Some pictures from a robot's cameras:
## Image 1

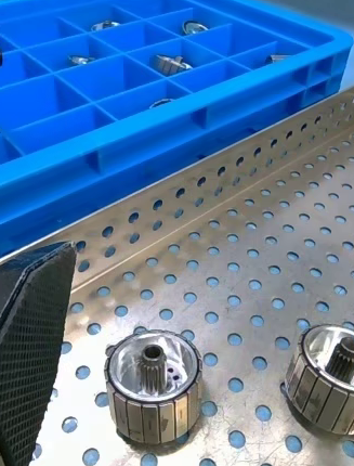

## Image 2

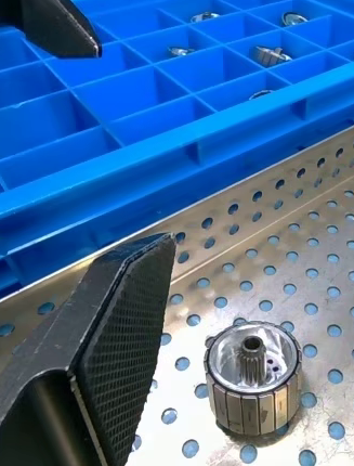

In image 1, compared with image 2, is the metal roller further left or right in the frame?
left

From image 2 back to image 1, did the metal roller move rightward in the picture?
no

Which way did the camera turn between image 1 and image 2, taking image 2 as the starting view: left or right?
right

